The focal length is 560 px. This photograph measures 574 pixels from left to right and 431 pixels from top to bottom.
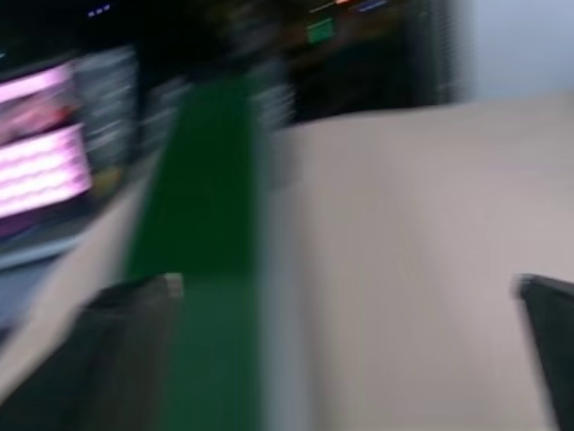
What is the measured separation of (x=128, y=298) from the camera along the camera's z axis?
0.282ft

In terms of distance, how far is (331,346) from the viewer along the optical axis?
0.996ft

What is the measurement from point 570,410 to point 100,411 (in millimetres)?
69

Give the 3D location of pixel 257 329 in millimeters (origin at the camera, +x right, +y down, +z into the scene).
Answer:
(-12, 46, 224)

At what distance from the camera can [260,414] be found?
0.184m

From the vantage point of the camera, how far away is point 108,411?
69 millimetres

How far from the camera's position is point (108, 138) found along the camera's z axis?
0.686m

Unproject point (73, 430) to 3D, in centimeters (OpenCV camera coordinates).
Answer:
(-2.5, 2.5, 6.4)

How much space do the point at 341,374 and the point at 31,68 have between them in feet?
1.764

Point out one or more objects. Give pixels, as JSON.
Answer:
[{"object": "green conveyor belt", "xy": [210, 278]}]

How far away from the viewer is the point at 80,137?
65.7cm

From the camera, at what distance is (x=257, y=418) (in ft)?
0.598

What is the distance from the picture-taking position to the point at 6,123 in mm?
637

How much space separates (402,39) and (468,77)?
160 millimetres
